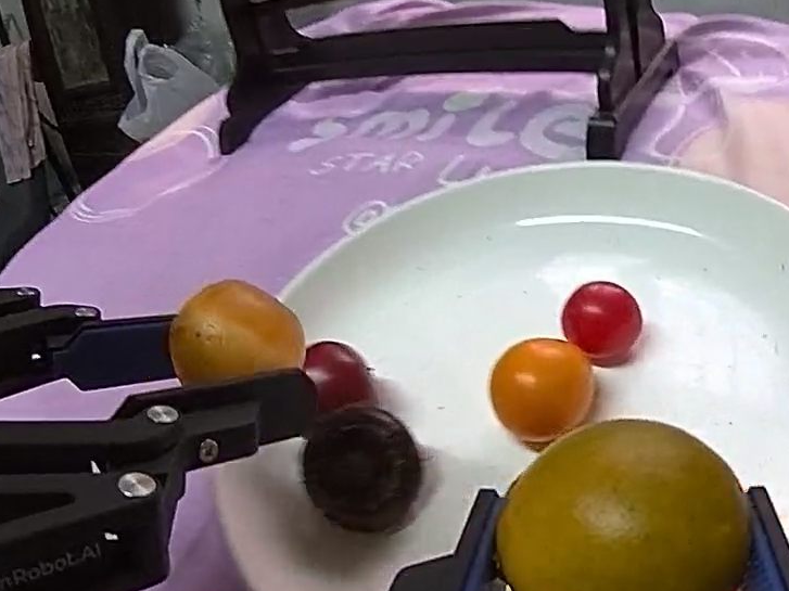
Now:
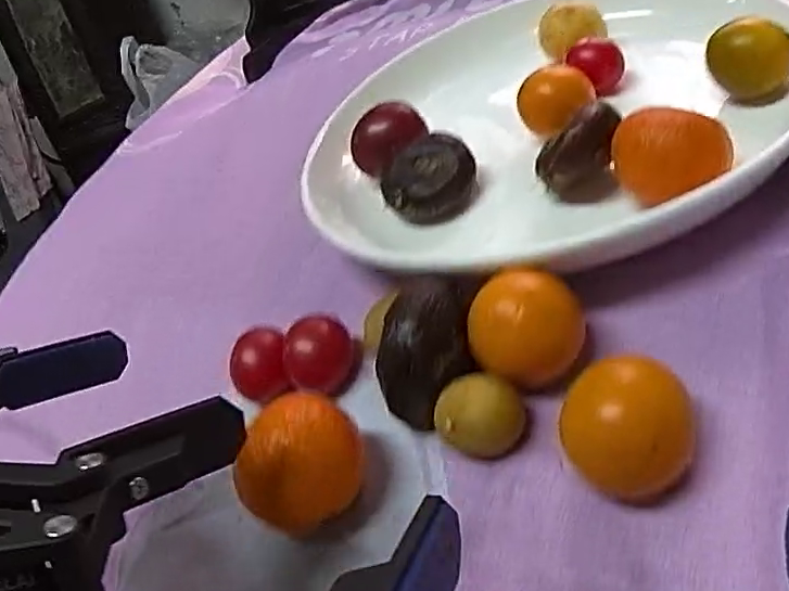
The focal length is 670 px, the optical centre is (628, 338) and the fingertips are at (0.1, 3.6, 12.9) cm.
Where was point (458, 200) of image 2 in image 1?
[397, 511]
